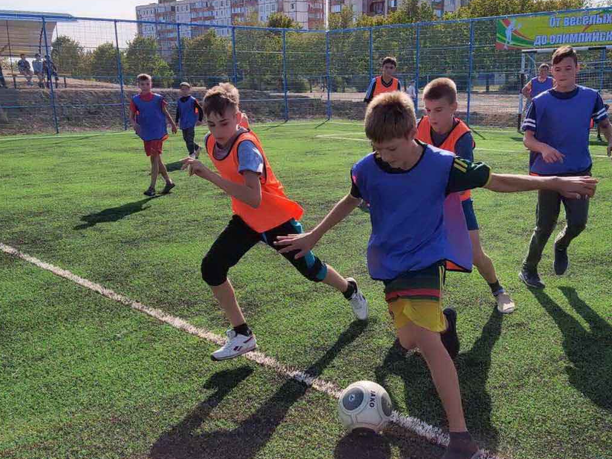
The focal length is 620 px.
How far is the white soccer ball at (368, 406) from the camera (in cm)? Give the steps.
Endpoints: (337, 406), (392, 406)
Real size ≈ 30.0 cm
Size in pixels = 392 - 337 = 55 px
Distance = focal length × real size / size in pixels = 620 × 30.0 / 55 = 338.2 cm
